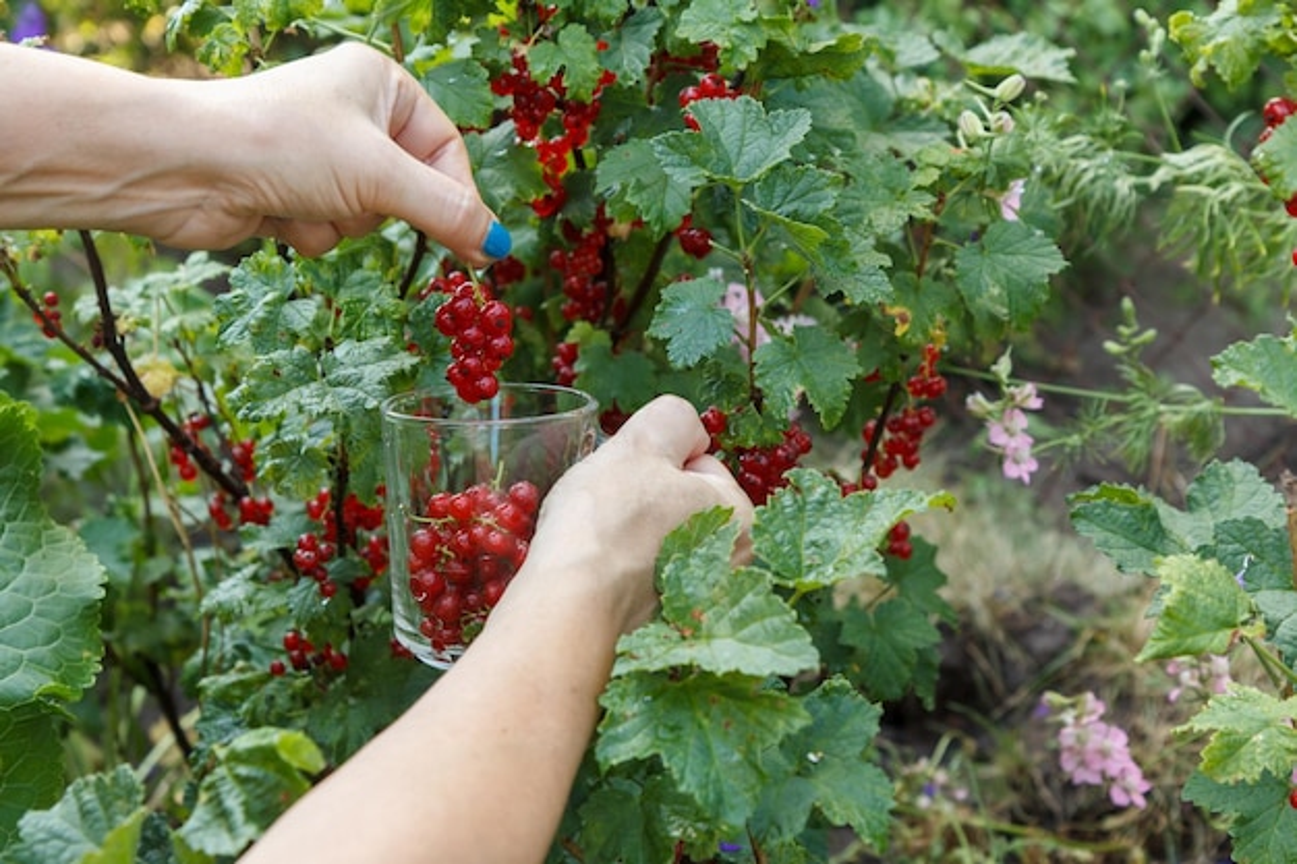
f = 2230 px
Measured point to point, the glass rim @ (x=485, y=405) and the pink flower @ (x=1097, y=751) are forty-seven centimetres apart.
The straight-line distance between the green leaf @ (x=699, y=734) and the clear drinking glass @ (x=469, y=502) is thirteen centimetres.
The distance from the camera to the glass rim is eighty-six centimetres.
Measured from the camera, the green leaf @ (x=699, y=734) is seventy centimetres away.
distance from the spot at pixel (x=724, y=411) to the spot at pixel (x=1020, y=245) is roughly fifteen centimetres
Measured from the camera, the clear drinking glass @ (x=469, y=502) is seventy-seven centimetres away.
